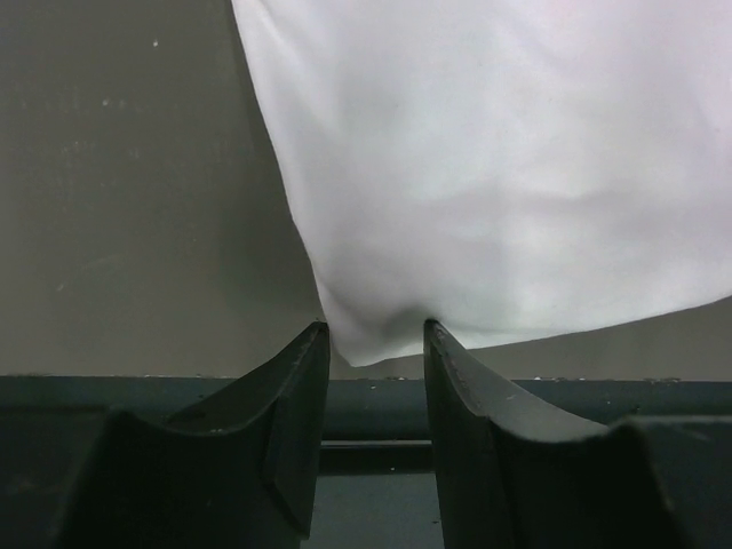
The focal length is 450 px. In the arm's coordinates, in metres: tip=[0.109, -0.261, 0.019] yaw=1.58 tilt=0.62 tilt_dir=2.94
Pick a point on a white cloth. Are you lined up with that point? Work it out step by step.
White cloth: pixel (507, 168)
Where the gripper would land, going straight down: (372, 326)
Error right in the image: about 0.044 m
Error up in the image: about 0.053 m
Image right, in the arm's axes = (cos(yaw), sin(yaw)) = (cos(1.58), sin(1.58)) = (-0.009, 1.000)
Image up, in the arm's axes = (-sin(yaw), cos(yaw)) = (-1.000, -0.009)
Move = error right * image right + error up * image up = 0.044 * (-0.009, 1.000) + 0.053 * (-1.000, -0.009) = (-0.053, 0.044) m
Target = tip + move = (0.109, -0.261) + (-0.053, 0.044) = (0.056, -0.217) m
Length of the move = sqrt((-0.053)^2 + 0.044^2) = 0.069 m
Lined up (within 0.02 m)? 0.069 >= 0.02, so no
